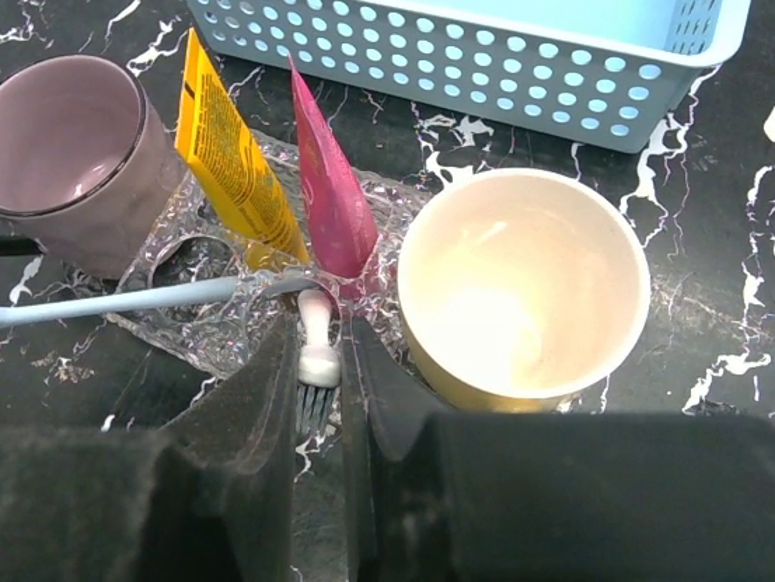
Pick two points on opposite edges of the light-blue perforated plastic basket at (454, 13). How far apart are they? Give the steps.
True span ≈ 28.6 cm
Edges: (199, 30), (743, 30)
Span in the image = 743 − 199 = 544 px
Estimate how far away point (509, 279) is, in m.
0.227
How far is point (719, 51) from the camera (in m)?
0.250
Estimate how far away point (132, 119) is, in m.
0.312
